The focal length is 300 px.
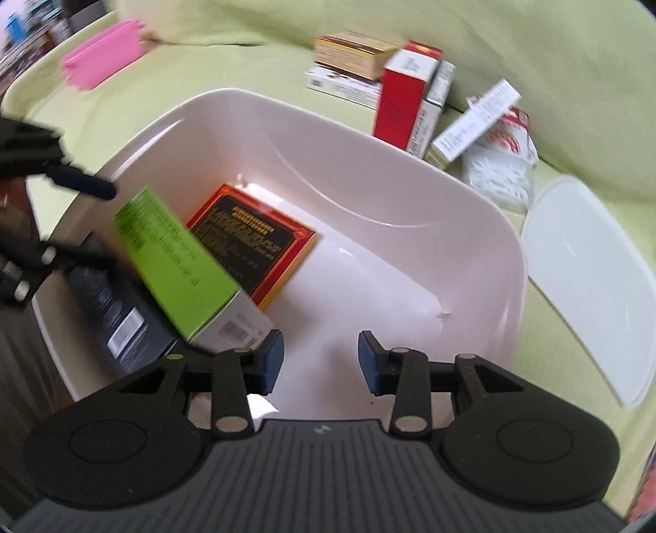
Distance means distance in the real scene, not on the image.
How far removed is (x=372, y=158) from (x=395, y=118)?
0.488 feet

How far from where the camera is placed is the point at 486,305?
168 millimetres

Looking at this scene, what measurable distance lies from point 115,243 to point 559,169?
0.545 metres

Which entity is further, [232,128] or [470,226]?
[232,128]

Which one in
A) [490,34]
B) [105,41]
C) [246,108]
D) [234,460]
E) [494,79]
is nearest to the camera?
[234,460]

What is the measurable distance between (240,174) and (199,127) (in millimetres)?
73

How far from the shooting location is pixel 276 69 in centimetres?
47.4

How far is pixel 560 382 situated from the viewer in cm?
21.1

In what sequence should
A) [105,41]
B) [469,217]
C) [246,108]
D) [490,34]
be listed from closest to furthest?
[469,217], [246,108], [490,34], [105,41]

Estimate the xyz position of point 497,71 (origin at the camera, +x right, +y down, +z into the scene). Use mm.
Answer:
(229, -251, 295)

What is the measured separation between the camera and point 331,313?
246 mm

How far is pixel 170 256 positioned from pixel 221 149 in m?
0.141

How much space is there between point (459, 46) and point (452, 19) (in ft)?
0.131

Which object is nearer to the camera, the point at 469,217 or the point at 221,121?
the point at 469,217

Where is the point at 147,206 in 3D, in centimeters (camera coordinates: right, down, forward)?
(-11.9, -4.0, 18.5)

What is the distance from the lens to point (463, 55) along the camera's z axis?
12.21 inches

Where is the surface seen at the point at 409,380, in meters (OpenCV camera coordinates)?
(0.024, 0.032, 0.078)

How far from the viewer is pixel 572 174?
32.4 centimetres

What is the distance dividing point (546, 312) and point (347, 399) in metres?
0.211

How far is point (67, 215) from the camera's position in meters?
0.174

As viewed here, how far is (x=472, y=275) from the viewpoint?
19.2 cm

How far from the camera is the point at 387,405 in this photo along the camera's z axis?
21.3 centimetres

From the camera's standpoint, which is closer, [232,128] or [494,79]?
[232,128]
